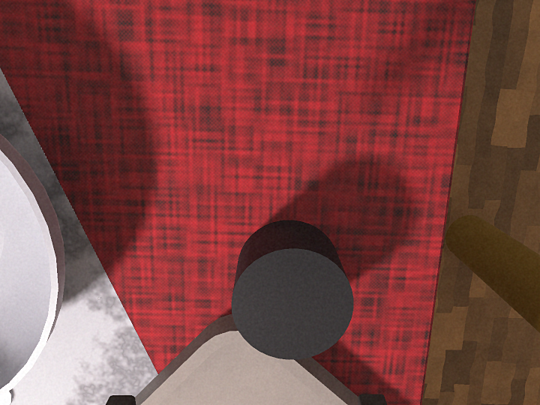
What distance is the cylinder at (291, 291) from the camera at?
A: 21 cm B: 10 cm C: 44 cm

A

distance from the cylinder at (291, 291) to point (209, 396)?
A: 5 cm B: 11 cm

B

Estimate the camera's range to point (409, 194).
A: 10 cm B: 24 cm C: 16 cm

B

Of point (416, 8) and point (353, 344), which has the smaller depth?
A: point (353, 344) B: point (416, 8)

B

Tell me how far into the scene point (216, 122) sits, measured from the camera.
A: 49 cm B: 104 cm C: 11 cm D: 23 cm

D

Find the distance between point (156, 145) and point (353, 344).
A: 11 cm B: 16 cm

B

For this image, determine the depth of point (115, 92).
A: 15 cm B: 11 cm C: 22 cm

C

Point (156, 145): more than 10 cm from the lens or not?
A: Yes B: No

A

